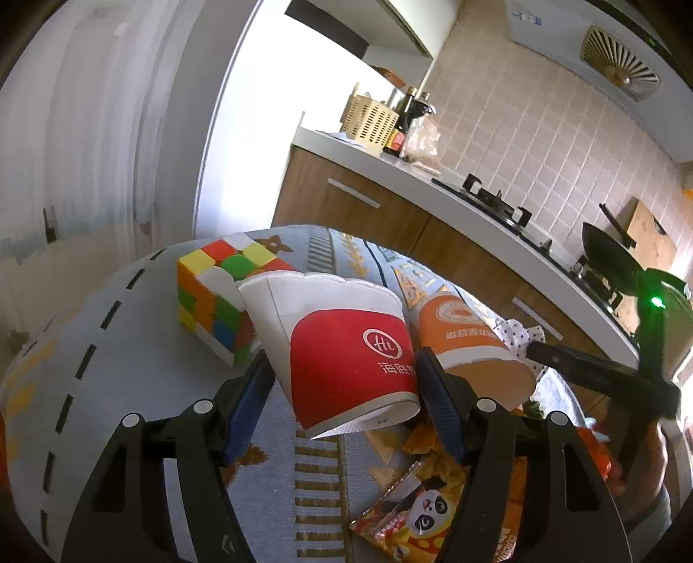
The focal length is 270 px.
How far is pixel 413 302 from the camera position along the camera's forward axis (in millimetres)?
288

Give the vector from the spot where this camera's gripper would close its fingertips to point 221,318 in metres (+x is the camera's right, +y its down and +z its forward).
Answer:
(-0.067, -0.018, 0.001)

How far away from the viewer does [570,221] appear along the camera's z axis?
71.8 centimetres

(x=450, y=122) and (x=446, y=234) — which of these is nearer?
(x=446, y=234)

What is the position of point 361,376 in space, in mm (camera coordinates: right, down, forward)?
(6, 33, 93)

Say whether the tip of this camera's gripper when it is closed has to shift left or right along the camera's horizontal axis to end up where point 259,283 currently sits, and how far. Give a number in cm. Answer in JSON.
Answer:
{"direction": "left", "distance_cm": 3.6}

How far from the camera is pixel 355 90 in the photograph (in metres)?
0.616

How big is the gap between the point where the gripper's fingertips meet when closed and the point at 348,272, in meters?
0.160

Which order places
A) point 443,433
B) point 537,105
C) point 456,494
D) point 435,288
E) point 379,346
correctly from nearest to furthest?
point 443,433 < point 379,346 < point 456,494 < point 435,288 < point 537,105

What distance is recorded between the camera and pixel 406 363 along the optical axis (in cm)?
10.6

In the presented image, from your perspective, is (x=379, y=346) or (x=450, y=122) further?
(x=450, y=122)

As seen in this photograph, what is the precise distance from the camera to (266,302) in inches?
4.10

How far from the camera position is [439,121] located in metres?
0.883

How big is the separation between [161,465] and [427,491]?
0.489ft

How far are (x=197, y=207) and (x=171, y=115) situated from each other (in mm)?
306

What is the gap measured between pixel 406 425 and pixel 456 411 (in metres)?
0.112

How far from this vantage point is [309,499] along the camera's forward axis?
0.108 metres

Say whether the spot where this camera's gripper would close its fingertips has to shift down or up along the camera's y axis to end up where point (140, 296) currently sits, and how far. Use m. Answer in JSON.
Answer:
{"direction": "up", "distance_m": 0.028}

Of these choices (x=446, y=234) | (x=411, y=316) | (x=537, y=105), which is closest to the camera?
(x=411, y=316)

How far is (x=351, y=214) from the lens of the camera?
0.589 m

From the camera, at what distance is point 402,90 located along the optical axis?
0.800 metres

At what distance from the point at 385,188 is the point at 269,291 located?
1.570 ft

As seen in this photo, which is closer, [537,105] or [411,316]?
[411,316]

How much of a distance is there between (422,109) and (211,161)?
29.54 inches

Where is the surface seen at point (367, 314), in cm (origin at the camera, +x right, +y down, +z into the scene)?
(0.9, 1.2, 11.3)

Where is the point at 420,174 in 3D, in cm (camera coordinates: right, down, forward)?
(18.2, -27.6, 59.2)

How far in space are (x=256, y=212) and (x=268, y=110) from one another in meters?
0.274
